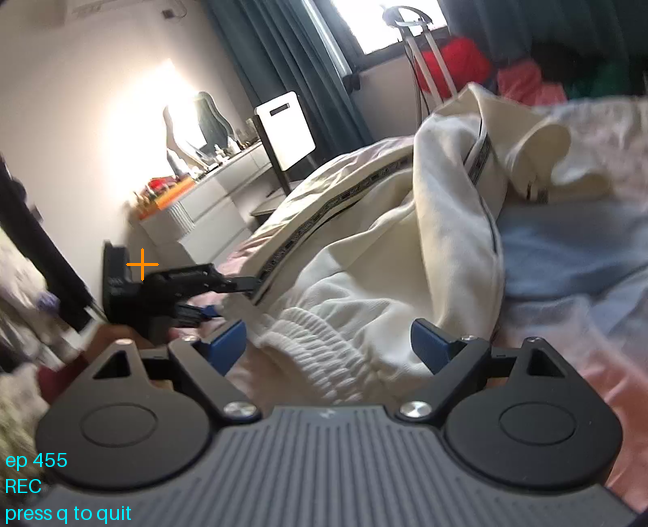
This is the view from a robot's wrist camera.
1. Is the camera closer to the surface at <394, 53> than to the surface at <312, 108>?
yes
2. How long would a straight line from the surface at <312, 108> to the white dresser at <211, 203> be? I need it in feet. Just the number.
3.2
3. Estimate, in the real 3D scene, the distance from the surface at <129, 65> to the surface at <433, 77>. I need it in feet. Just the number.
5.8
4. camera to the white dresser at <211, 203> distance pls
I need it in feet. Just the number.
4.6
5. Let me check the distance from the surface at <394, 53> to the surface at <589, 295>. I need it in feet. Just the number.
6.0
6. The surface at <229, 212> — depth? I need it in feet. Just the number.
4.9
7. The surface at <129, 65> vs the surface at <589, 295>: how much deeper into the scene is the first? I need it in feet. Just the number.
3.6
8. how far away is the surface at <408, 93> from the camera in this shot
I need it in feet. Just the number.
5.3
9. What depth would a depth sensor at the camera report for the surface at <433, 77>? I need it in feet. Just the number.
3.8
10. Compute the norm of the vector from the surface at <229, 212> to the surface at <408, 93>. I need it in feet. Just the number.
4.1
